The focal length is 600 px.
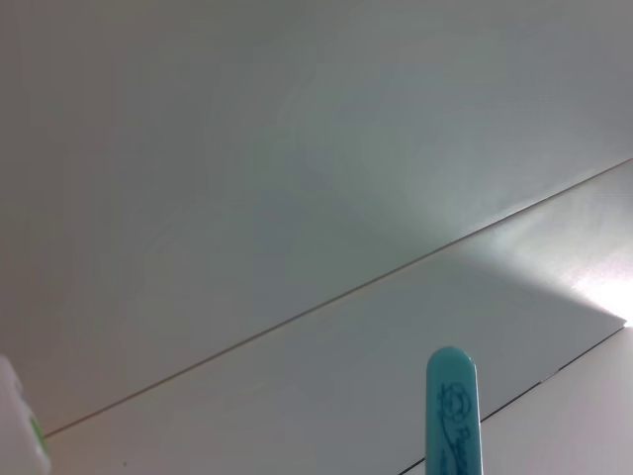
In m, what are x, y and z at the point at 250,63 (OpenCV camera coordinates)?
(-0.038, -0.114, 0.390)

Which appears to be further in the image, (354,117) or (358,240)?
(358,240)

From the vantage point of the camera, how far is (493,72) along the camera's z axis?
1.653ft

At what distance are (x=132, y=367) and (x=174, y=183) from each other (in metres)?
0.163

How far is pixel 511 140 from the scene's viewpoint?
0.567 meters

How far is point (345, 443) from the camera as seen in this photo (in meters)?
0.734

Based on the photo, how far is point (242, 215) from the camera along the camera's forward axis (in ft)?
1.494

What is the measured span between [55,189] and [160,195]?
67mm

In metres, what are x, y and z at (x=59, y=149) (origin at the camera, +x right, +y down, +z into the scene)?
(-0.146, -0.053, 0.356)

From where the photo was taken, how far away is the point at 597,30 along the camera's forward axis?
0.539 metres

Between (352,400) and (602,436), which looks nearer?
(352,400)

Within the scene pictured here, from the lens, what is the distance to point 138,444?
530 millimetres

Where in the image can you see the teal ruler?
(451, 412)

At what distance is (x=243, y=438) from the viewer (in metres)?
0.613

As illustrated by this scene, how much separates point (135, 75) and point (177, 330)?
0.211m

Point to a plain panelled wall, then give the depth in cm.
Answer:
(297, 177), 46.3 cm

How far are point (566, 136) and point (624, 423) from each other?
0.444m

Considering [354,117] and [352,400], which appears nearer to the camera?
[354,117]

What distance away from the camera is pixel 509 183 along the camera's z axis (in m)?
0.603
